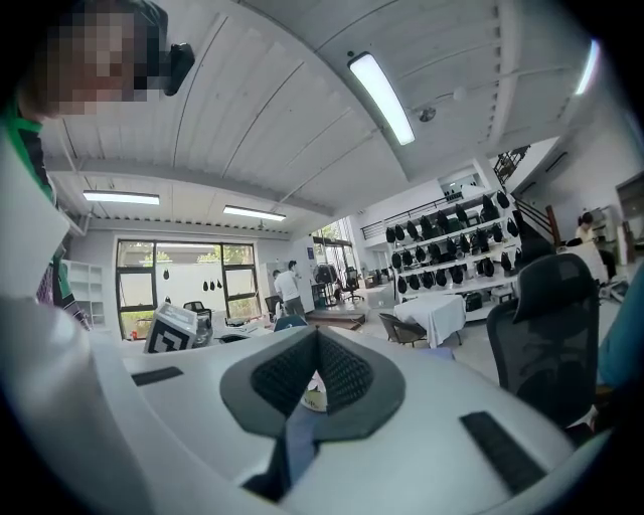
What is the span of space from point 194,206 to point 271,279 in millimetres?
2471

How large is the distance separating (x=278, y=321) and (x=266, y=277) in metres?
2.285

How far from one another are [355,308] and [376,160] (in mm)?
3447

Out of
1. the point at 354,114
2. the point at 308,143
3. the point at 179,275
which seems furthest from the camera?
the point at 179,275

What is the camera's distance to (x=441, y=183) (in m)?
6.807

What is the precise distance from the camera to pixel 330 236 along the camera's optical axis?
5.597 m

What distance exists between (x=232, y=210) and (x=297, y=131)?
5.245 feet

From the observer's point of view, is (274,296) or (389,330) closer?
(389,330)

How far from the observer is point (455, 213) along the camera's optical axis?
201.4 cm

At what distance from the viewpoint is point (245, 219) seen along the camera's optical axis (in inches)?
136.85

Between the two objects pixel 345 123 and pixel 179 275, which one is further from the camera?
pixel 179 275

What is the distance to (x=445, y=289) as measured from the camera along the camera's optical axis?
188.1 cm

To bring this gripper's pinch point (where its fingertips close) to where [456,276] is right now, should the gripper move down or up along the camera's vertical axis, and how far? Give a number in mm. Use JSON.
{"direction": "down", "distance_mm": 273}

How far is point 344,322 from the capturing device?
126.59 inches

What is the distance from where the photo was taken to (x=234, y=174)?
77.26 inches

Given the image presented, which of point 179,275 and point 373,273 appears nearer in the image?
point 179,275

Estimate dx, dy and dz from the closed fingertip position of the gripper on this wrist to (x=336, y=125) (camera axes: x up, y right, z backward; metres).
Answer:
(1.579, 0.197, -1.379)

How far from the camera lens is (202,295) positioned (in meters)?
3.186

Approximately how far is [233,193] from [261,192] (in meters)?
0.463

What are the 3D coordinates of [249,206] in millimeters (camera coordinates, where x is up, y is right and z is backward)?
(987, -1508, -2959)

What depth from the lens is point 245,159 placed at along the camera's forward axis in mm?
1745

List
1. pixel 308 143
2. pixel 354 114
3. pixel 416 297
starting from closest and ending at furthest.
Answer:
1. pixel 354 114
2. pixel 308 143
3. pixel 416 297

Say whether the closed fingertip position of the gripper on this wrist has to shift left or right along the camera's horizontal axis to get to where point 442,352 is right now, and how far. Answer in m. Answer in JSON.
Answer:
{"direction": "right", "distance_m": 0.518}

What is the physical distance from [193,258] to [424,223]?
5.038m

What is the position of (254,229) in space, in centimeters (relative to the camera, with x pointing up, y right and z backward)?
(67.7, -190.5, -412.3)

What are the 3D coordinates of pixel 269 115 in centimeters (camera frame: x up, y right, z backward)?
(145.1, -53.9, -121.9)

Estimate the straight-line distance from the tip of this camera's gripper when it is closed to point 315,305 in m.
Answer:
4.957
